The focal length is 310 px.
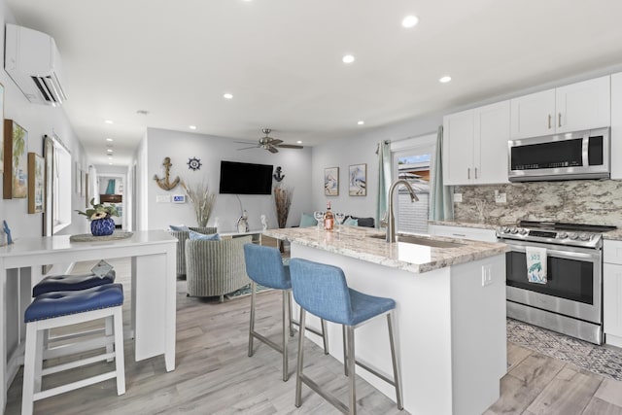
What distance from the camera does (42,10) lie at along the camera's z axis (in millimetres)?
2086

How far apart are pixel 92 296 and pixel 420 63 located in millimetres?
3128

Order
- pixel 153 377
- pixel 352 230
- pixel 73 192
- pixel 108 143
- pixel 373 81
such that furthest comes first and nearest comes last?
pixel 108 143, pixel 73 192, pixel 373 81, pixel 352 230, pixel 153 377

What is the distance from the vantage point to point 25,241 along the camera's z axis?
2.15 m

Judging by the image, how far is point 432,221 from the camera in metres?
4.01

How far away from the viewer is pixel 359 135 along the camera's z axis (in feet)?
19.7

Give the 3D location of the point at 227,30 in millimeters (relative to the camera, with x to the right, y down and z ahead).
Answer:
(-622, -1323, 2303)

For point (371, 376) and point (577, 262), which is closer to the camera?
point (371, 376)

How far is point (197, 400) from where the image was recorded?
1881 mm

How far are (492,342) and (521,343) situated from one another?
115cm

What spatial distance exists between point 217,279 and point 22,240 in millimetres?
1839

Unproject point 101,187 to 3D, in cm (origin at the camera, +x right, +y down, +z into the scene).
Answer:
(-878, -86, 1291)

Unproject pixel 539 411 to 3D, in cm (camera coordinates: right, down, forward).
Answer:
(132, 118, 177)

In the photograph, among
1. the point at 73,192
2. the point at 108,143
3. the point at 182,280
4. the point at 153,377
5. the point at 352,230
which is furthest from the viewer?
the point at 108,143

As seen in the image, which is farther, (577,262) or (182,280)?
(182,280)

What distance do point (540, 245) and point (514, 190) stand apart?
3.31ft

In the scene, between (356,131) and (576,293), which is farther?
(356,131)

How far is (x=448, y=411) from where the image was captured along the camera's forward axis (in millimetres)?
1563

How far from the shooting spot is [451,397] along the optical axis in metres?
1.55

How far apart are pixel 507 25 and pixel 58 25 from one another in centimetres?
327

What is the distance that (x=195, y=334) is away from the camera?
110 inches

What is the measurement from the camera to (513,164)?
3.34 m

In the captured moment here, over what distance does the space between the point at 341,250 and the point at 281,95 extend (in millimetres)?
2636
